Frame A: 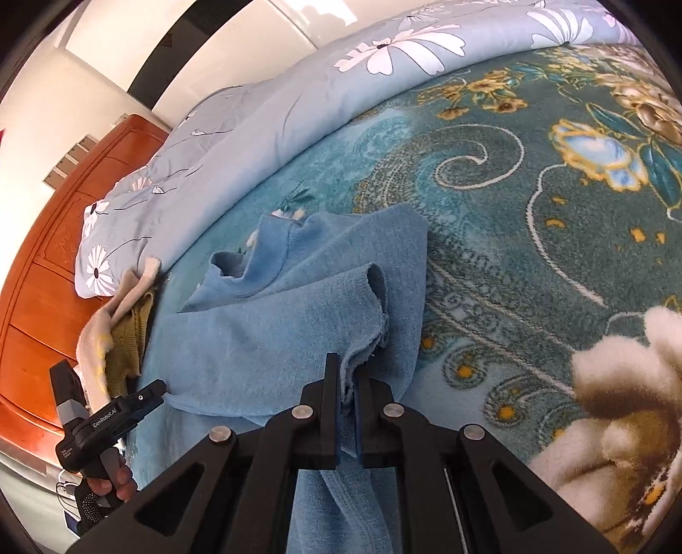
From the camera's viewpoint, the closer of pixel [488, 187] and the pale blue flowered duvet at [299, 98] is pixel [488, 187].
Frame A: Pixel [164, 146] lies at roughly 78 cm from the camera.
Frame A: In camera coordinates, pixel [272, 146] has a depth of 32 cm.
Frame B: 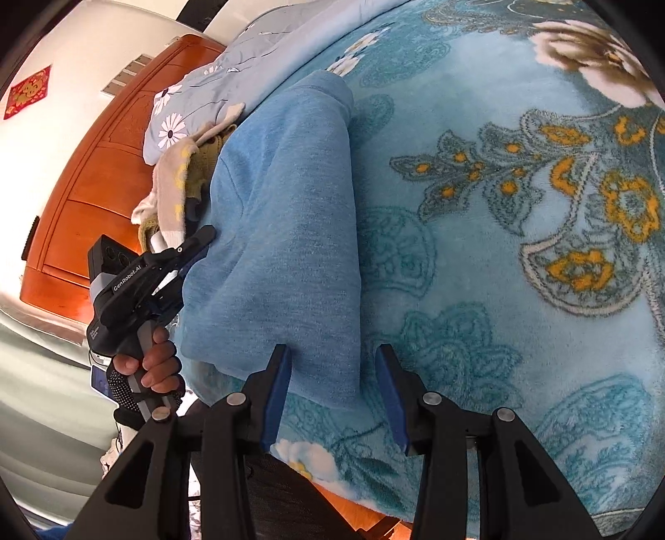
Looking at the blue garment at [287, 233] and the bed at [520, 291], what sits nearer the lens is the bed.
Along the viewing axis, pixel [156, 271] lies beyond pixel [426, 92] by 3 cm.
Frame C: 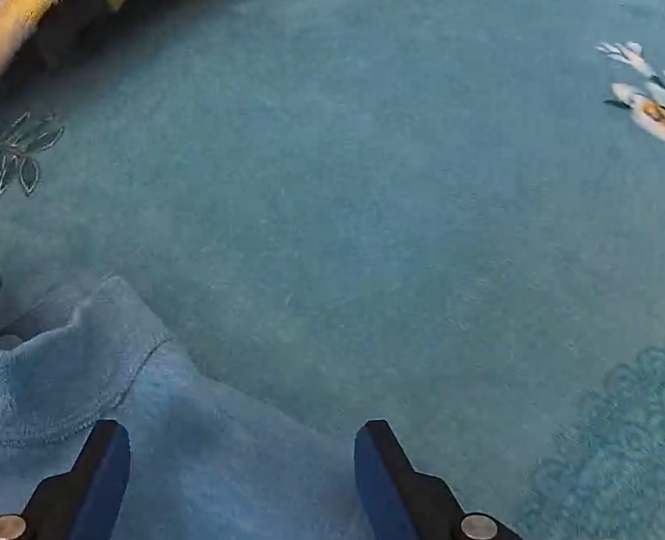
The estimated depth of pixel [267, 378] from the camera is 16 cm.
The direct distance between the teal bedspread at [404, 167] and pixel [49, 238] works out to 15 cm.
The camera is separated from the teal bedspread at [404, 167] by 20 cm.
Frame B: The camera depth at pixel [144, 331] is 20 cm.
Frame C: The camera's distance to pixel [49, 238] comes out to 19 cm.
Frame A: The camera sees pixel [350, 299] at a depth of 13 cm.
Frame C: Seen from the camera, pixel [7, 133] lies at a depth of 24 cm.
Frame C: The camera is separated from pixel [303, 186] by 20 cm.
